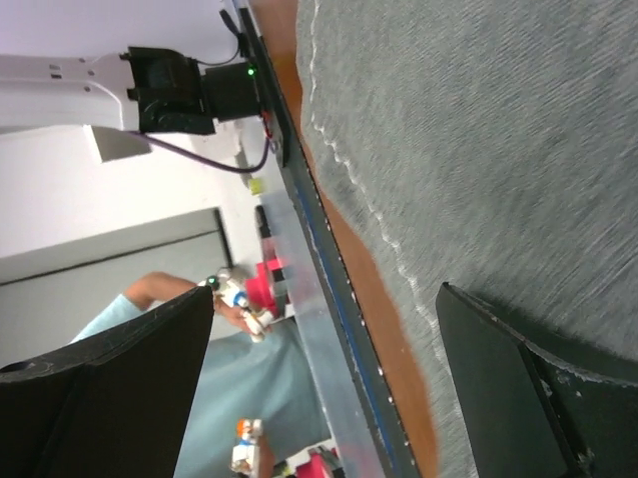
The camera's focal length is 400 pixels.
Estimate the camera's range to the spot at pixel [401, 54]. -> It's about 15.2 cm away.
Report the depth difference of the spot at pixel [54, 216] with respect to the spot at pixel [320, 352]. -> 179.2 cm more distance.
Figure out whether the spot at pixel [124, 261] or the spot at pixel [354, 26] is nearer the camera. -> The spot at pixel [354, 26] sits closer.
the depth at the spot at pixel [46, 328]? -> That's 248.8 cm.
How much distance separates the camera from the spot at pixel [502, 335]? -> Estimated at 9.5 cm.
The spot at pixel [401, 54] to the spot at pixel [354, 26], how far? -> ~4.8 cm
